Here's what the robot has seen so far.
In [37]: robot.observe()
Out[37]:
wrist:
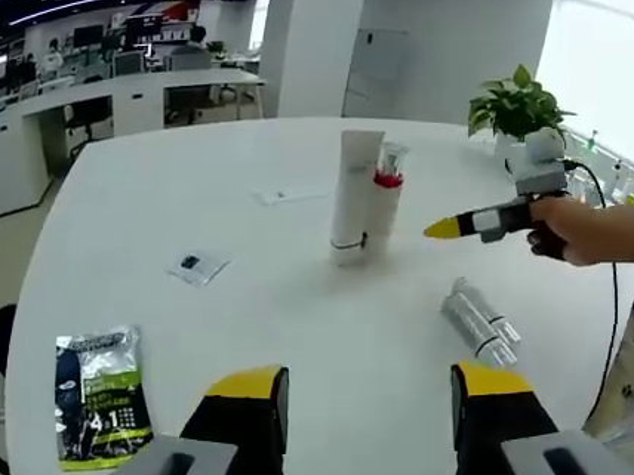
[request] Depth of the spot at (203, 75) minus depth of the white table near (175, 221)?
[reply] About 6.1 ft
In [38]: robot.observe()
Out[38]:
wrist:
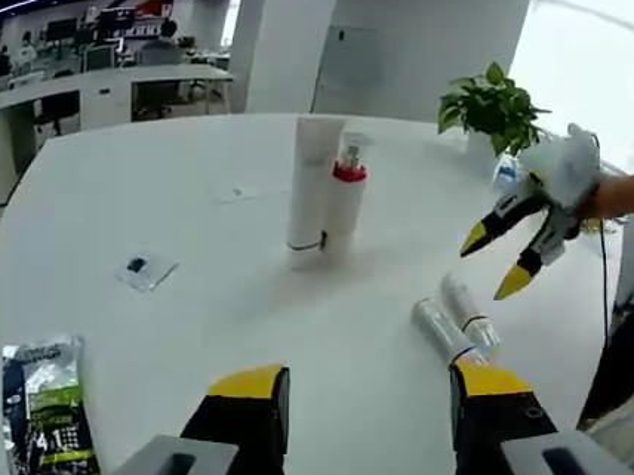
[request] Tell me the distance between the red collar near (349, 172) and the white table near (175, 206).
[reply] About 1.0 ft
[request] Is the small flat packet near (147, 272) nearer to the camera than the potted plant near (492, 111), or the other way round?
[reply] The small flat packet
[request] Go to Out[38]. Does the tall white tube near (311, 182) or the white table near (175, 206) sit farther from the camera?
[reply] The white table
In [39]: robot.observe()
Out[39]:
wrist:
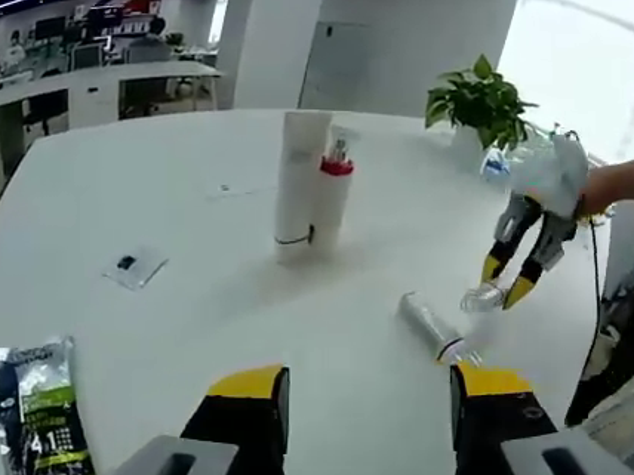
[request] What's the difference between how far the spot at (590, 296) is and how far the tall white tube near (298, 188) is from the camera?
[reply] About 0.2 ft
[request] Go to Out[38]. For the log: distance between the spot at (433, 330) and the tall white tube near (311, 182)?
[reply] About 0.7 ft
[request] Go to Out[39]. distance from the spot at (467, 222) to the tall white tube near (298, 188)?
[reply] About 1.3 ft
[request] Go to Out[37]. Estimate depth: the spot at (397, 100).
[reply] About 10.0 ft
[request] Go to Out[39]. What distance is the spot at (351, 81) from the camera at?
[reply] About 10.1 ft
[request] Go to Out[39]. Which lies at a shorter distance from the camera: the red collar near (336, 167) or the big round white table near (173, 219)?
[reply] The red collar
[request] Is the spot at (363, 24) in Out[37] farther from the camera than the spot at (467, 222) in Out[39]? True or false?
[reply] True
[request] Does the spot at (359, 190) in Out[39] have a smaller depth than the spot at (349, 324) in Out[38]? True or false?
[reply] False
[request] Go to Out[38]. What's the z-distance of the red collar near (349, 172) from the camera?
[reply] About 1.1 ft
